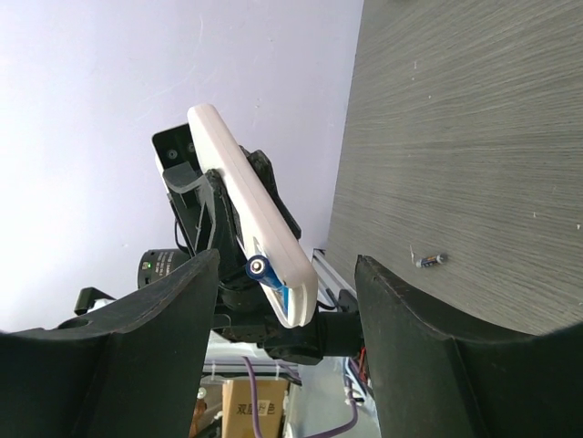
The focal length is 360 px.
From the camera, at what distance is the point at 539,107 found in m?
0.269

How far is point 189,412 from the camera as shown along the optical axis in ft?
0.361

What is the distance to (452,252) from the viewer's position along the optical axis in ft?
1.155

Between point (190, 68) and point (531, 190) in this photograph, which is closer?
point (531, 190)

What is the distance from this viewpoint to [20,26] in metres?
0.616

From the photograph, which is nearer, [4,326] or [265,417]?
[4,326]

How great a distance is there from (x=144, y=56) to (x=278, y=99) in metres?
0.263

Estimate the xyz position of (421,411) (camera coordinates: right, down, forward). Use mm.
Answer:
(27, 41, 75)

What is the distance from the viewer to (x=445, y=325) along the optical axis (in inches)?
2.99

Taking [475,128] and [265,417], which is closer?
[475,128]

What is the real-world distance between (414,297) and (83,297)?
0.480 meters

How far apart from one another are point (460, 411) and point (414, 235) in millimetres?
376

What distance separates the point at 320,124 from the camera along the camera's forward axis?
74.8 cm

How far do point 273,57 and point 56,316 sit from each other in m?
0.682

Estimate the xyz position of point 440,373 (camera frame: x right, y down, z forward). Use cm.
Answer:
(2.7, 2.9, 6.5)

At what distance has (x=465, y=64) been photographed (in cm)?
35.8

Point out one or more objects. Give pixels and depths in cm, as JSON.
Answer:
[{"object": "blue battery", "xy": [257, 268], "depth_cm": 14.9}]

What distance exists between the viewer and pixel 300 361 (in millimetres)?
474
